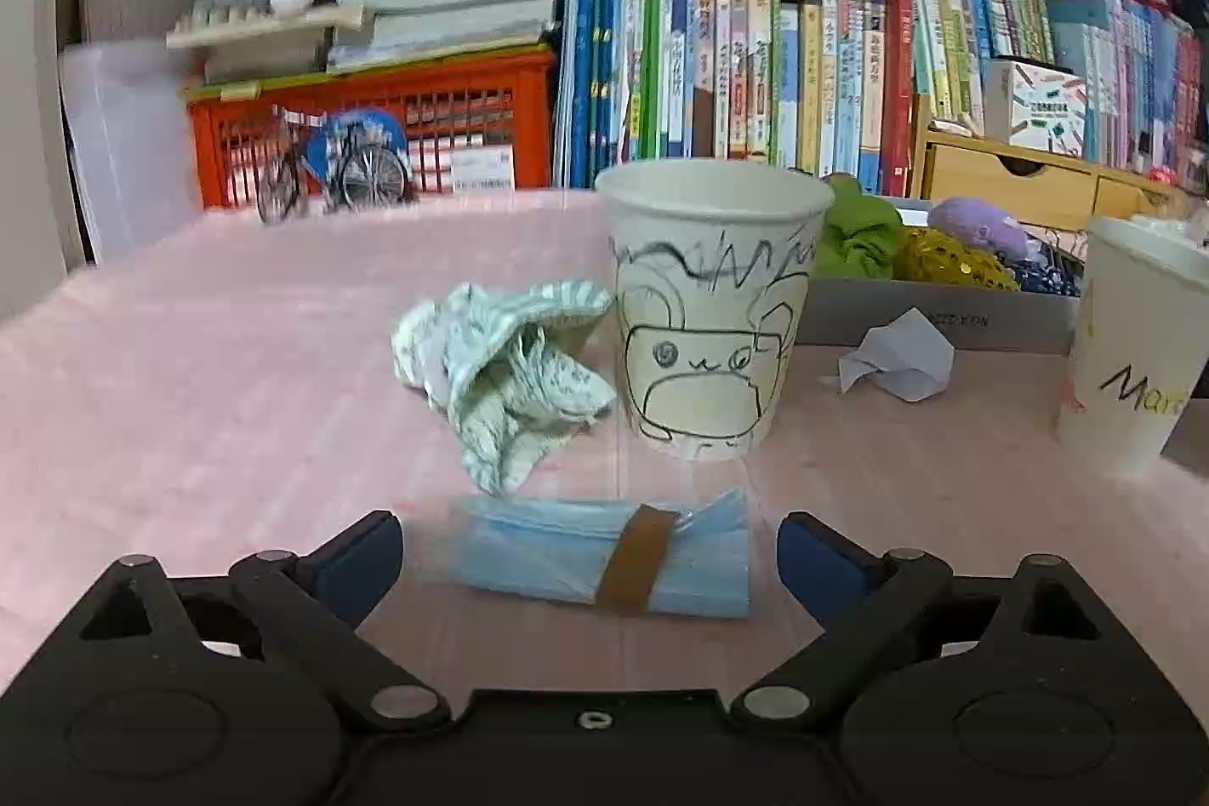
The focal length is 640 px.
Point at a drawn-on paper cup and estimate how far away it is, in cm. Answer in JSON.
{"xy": [710, 314], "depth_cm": 18.4}
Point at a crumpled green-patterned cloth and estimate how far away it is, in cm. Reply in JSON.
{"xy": [505, 374], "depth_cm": 18.2}
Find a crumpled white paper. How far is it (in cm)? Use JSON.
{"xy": [897, 357], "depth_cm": 24.1}
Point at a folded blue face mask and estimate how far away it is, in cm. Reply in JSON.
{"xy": [607, 565], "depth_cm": 16.2}
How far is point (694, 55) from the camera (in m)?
0.56
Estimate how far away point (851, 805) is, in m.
0.04
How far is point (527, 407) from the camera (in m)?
0.19
